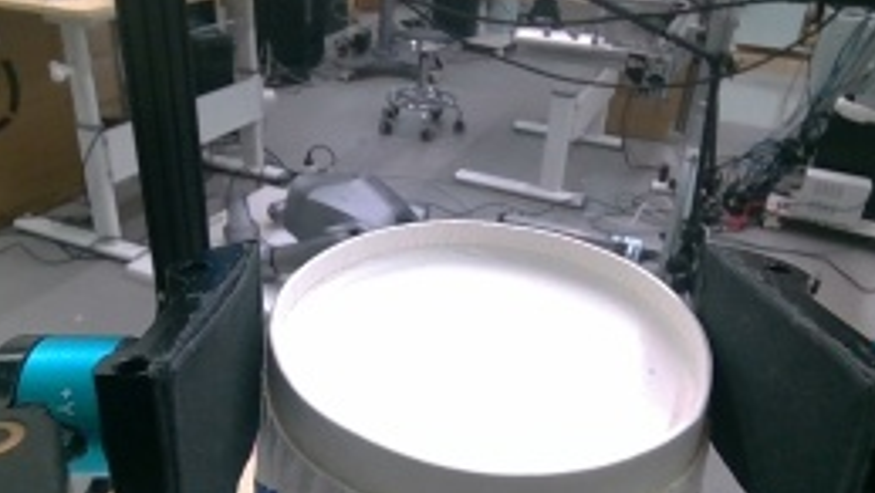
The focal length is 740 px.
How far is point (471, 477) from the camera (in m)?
0.071
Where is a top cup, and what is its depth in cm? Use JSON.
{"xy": [481, 457], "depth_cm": 7.7}
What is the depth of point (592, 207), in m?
2.669
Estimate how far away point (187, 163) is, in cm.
123.9
